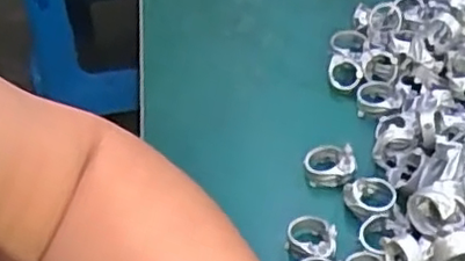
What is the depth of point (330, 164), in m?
0.403
